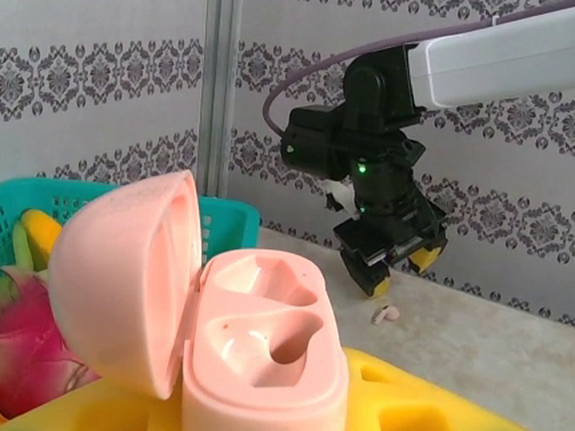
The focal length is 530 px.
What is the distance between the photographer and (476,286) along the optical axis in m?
0.717

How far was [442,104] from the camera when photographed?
1.399 feet

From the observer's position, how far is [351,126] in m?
0.480

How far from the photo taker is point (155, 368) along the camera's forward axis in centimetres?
6.7

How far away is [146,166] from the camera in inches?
28.00

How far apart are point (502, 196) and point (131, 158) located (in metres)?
0.476

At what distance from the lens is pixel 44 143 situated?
1.791 ft

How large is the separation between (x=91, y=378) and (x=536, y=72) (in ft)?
1.204

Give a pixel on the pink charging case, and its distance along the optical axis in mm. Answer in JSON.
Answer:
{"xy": [264, 366], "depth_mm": 73}

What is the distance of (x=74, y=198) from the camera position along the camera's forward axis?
0.525 metres

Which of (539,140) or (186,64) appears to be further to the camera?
(186,64)

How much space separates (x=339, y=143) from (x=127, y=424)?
441mm

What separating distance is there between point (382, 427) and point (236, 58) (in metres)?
0.744

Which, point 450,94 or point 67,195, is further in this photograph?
point 67,195

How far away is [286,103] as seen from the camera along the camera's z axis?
75.7 cm

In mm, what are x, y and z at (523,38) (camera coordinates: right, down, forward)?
(167, -126, 374)

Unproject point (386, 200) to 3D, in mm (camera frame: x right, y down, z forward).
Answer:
(92, -14, 497)

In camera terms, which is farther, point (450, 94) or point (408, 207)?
point (408, 207)
